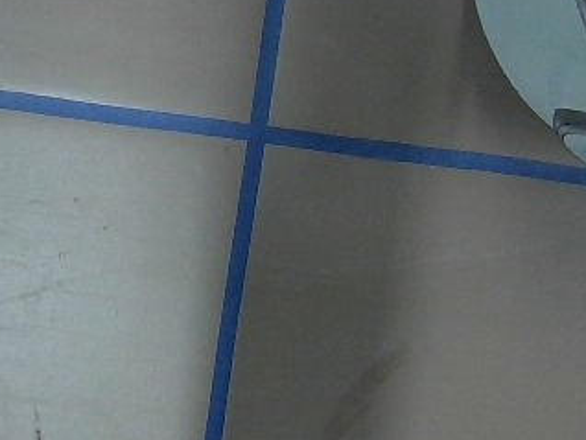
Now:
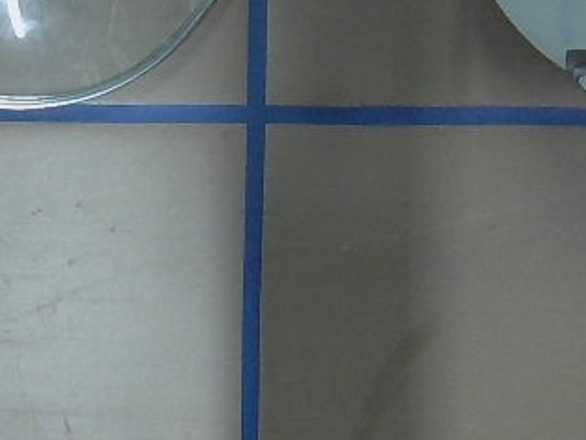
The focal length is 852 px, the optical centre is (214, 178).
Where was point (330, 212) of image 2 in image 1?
[316, 236]
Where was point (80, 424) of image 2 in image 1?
[48, 413]
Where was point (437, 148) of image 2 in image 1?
[424, 186]
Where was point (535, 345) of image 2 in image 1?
[495, 386]
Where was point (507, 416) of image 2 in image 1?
out of view
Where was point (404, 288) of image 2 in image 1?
[377, 316]
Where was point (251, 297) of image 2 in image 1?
[230, 308]
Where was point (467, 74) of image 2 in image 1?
[460, 120]
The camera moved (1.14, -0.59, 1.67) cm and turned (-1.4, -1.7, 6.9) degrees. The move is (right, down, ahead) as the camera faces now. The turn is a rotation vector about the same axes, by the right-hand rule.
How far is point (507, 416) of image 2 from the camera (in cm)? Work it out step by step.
Same point in image 1: out of view, so can't triangulate
Depth by eye ≈ 49.0 cm
